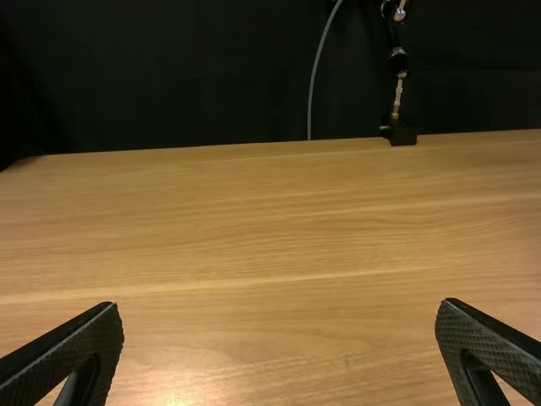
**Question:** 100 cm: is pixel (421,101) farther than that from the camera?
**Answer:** no

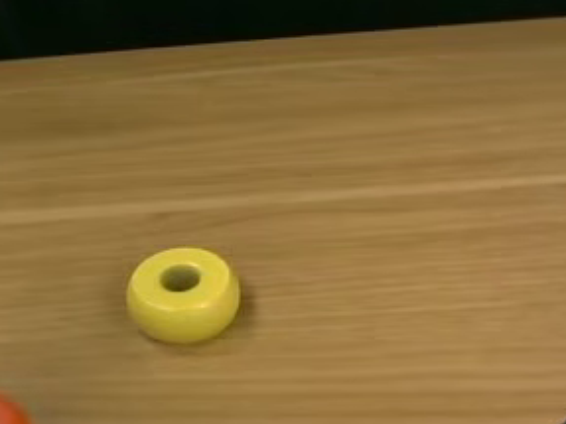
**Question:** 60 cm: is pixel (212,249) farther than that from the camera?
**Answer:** no

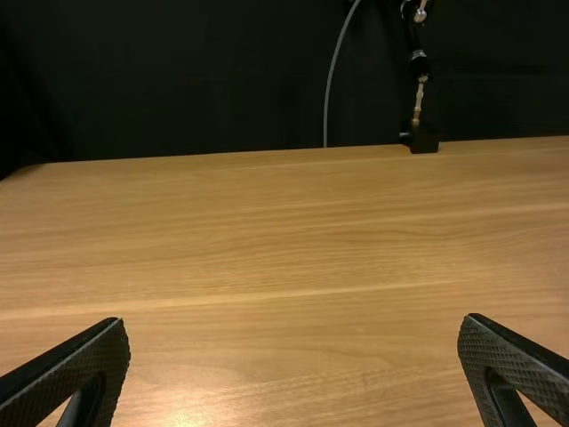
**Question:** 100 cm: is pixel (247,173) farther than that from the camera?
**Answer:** no

